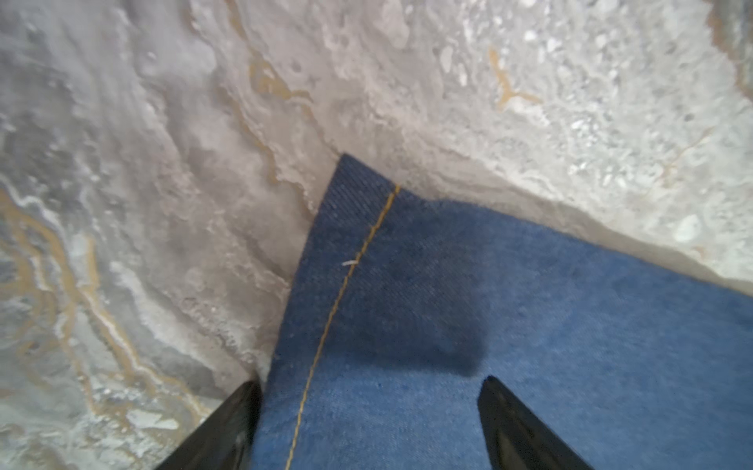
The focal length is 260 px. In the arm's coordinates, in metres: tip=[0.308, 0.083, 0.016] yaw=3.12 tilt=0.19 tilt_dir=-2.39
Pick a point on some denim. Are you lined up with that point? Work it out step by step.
Denim: pixel (474, 294)
Going straight down, the gripper lands at: (364, 385)
Gap right in the picture ≈ 0.038 m
Gap up in the picture ≈ 0.034 m
Picture right, in the arm's axes = (cos(yaw), sin(yaw)) = (cos(3.12), sin(3.12)) = (-1.000, 0.022)
Picture up, in the arm's axes = (-sin(yaw), cos(yaw)) = (-0.022, -1.000)
Move = gap right * picture right + gap up * picture up = 0.038 * (-1.000, 0.022) + 0.034 * (-0.022, -1.000) = (-0.039, -0.033) m
New position = tip + move = (0.308, 0.083) + (-0.039, -0.033) = (0.269, 0.050) m
Length of the move = sqrt((-0.039)^2 + (-0.033)^2) = 0.051 m
Lined up (within 0.02 m)? 0.051 >= 0.02, so no
